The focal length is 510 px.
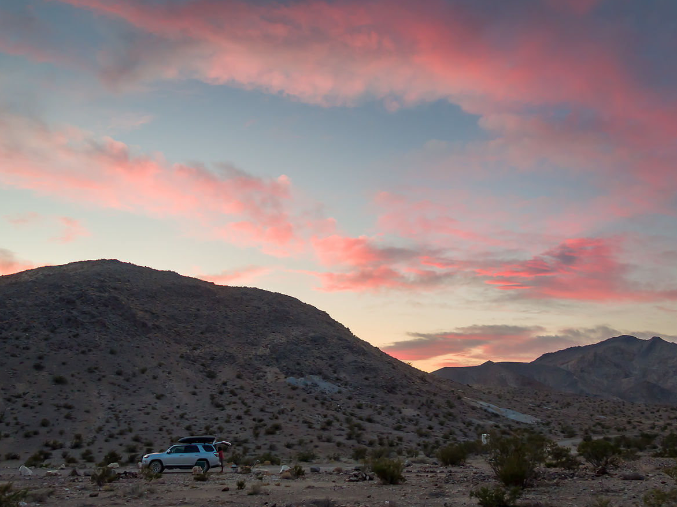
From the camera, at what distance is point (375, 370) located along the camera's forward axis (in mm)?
68911

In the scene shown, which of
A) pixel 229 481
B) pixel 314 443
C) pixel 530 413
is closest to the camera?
pixel 229 481

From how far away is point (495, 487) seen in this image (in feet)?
53.5

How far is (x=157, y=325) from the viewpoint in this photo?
2613 inches

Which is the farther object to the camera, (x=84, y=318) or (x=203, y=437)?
(x=84, y=318)

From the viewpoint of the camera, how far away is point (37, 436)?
128 ft

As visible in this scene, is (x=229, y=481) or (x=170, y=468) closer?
(x=229, y=481)

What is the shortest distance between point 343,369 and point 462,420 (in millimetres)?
16762

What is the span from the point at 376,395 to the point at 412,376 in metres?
14.9

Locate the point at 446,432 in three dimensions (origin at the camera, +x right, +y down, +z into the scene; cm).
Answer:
(1082, 1808, 5148)

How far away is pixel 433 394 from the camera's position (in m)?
67.3

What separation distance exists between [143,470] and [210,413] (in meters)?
24.1

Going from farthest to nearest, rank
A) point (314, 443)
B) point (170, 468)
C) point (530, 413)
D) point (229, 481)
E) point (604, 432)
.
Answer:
point (530, 413)
point (604, 432)
point (314, 443)
point (170, 468)
point (229, 481)

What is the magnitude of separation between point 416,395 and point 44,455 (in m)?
43.2

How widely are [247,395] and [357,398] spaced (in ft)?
43.0

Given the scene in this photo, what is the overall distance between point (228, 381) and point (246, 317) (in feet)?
67.3

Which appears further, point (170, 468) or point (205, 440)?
point (205, 440)

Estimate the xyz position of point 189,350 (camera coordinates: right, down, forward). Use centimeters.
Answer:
(-1880, 1234, 6378)

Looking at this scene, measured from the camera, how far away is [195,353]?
63614mm

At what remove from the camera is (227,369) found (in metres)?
61.6

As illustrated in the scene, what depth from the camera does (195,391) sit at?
175 feet

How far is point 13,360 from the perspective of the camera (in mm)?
49792

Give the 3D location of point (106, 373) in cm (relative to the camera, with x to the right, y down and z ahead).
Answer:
(-2397, 1248, 5194)
